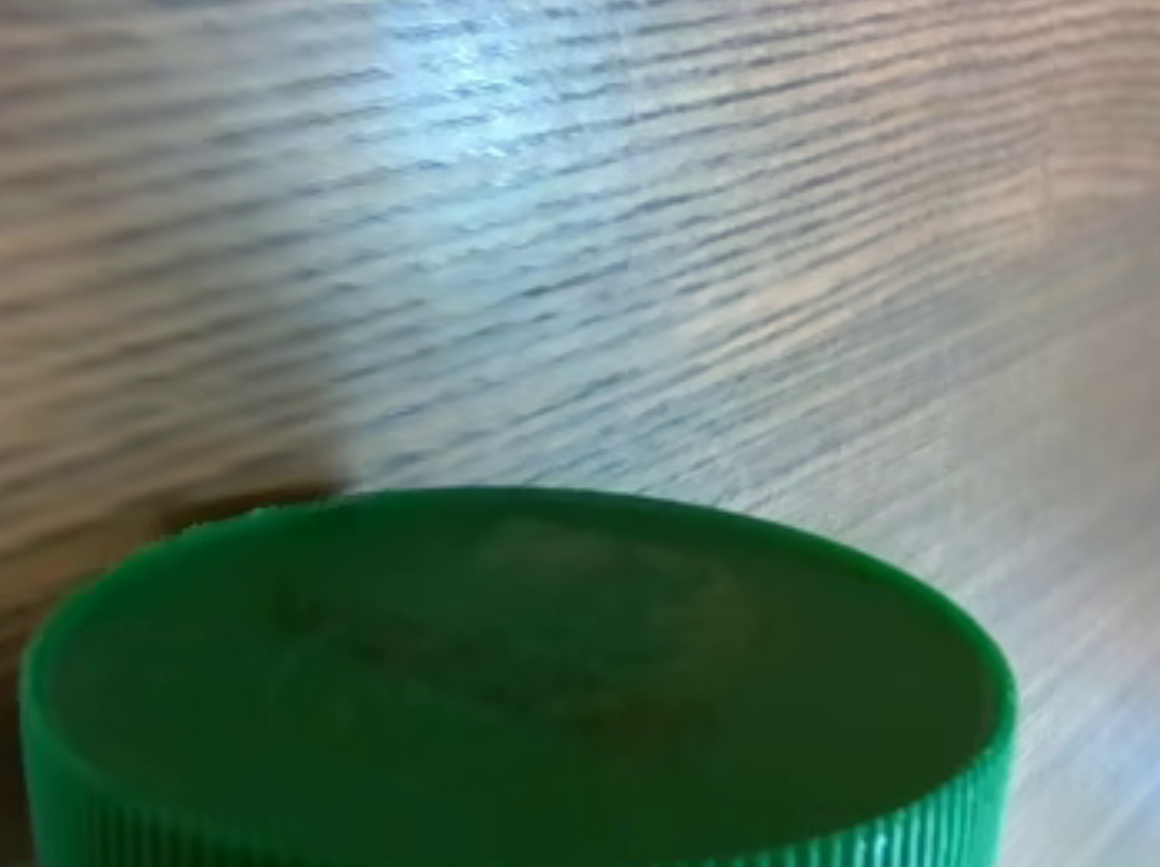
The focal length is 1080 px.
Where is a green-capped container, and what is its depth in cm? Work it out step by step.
Location: (516, 765)
Edge pixels: (35, 821), (999, 817)
Size in pixels = √((999 − 35)² + (821 − 817)²) = 964 px
True size ≈ 5.5 cm
Distance from the camera = focal length × true size ÷ size in pixels = 1080 × 5.5 ÷ 964 = 6.2 cm
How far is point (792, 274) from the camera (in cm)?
15.0
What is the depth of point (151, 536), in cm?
9.9
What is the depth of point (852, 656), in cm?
7.1
